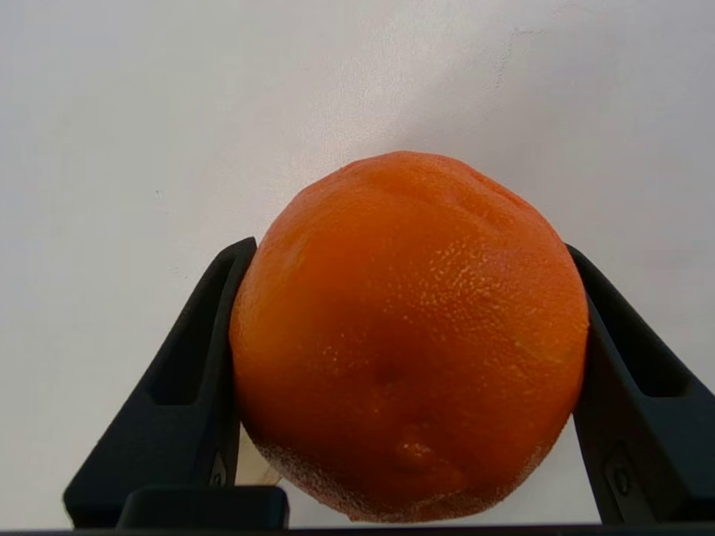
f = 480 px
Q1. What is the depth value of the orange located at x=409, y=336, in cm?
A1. approx. 7.1 centimeters

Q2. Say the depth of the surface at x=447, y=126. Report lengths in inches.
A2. approx. 5.7 inches

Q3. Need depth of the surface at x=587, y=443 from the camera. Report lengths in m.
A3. approx. 0.088 meters

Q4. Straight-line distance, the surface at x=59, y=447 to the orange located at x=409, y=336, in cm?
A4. approx. 16.0 centimeters

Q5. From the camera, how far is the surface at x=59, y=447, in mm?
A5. approx. 170 millimeters

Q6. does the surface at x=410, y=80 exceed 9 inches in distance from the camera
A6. no

